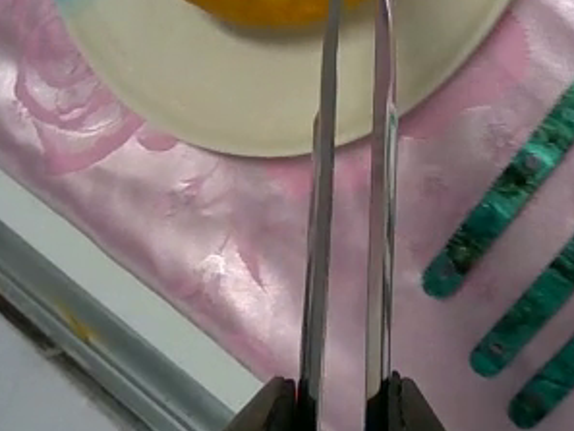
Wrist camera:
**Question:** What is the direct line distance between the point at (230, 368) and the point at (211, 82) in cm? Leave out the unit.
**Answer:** 11.3

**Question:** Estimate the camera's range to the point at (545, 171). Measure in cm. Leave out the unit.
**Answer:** 24.0

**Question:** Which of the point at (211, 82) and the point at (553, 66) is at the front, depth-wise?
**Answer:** point at (553, 66)

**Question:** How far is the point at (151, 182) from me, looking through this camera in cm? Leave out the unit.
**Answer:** 32.2

